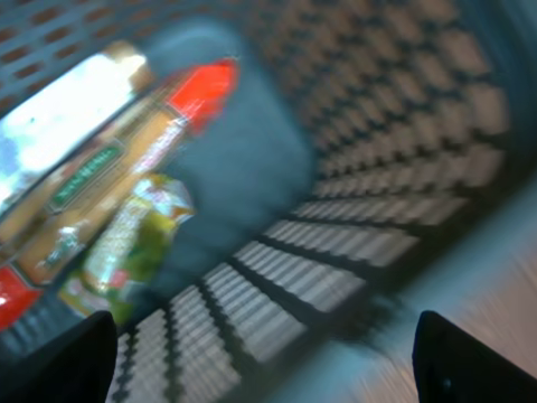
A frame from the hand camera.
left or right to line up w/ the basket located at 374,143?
Going by the photo, right.
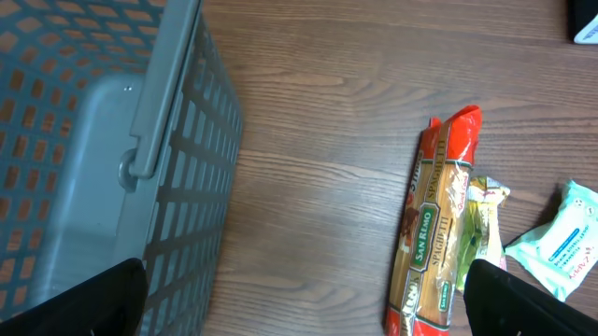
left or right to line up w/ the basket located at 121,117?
Going by the photo, left.
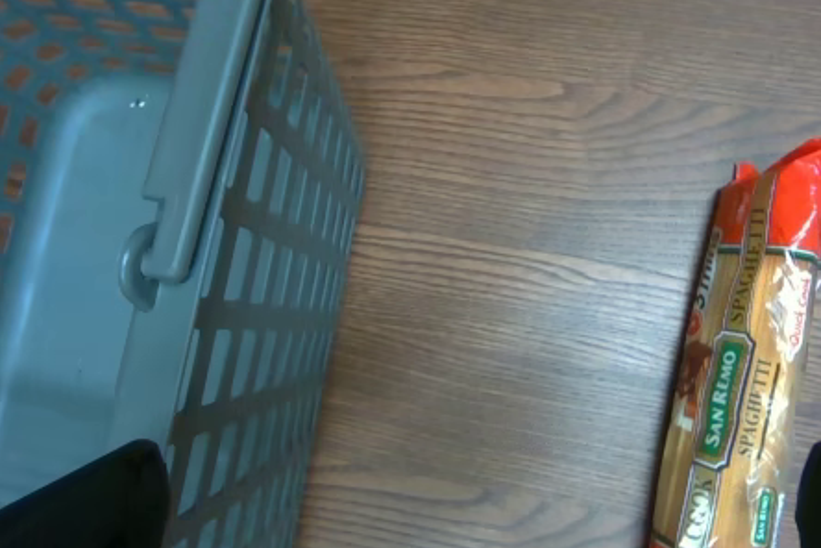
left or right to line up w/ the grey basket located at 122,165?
Going by the photo, left.
